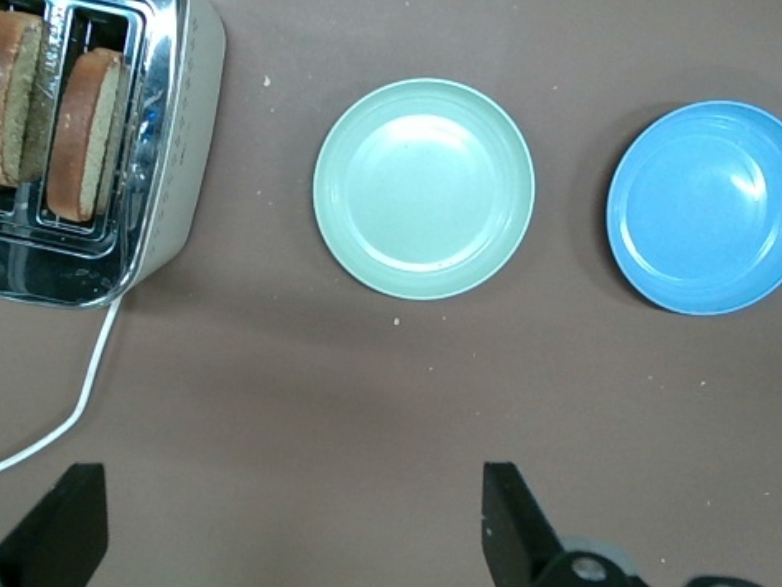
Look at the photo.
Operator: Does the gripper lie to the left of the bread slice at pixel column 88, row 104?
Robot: Nope
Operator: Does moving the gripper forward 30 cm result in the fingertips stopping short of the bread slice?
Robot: Nope
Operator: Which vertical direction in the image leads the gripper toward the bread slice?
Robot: Up
